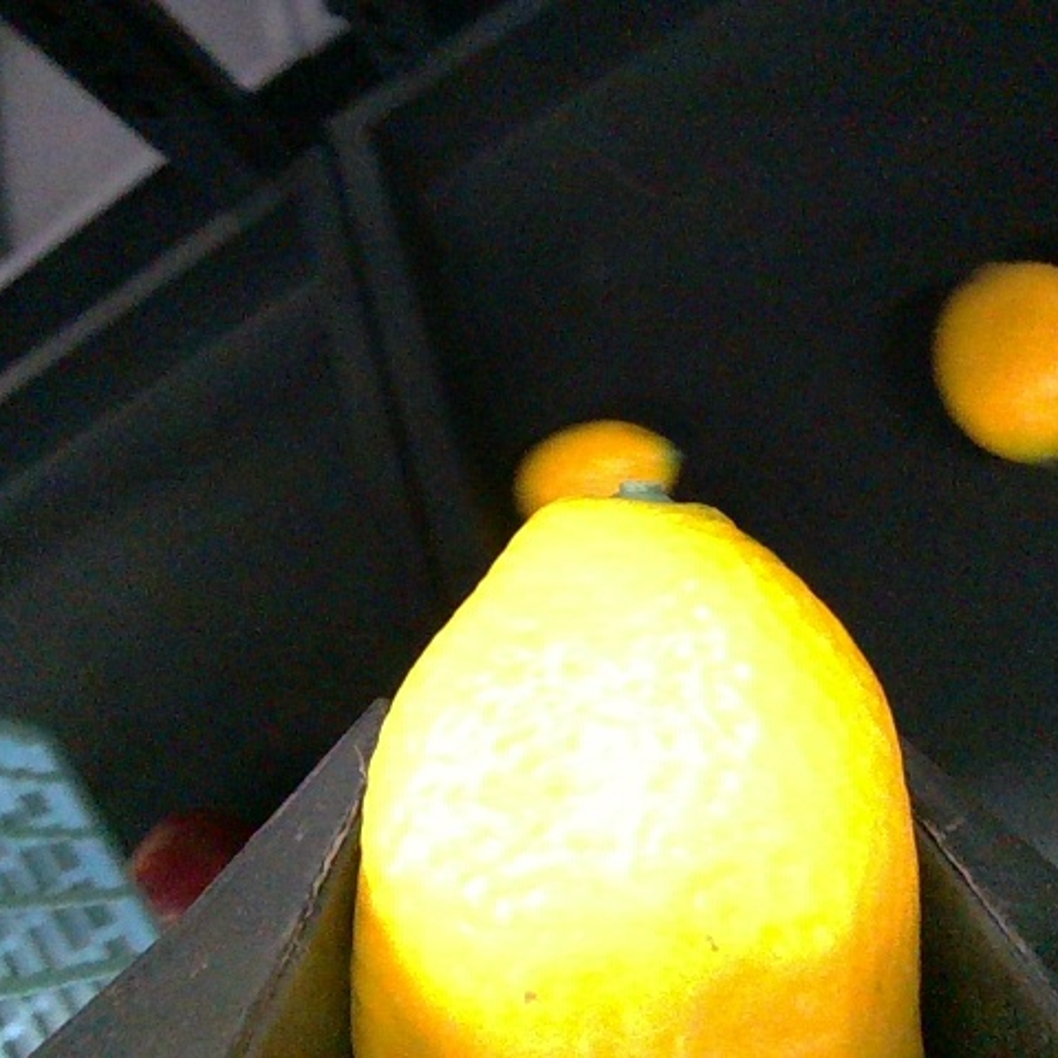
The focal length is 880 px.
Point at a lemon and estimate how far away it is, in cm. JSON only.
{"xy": [638, 794], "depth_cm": 6.8}
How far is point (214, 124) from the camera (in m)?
0.597
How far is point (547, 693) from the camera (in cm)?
7.3
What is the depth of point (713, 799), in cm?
6.7
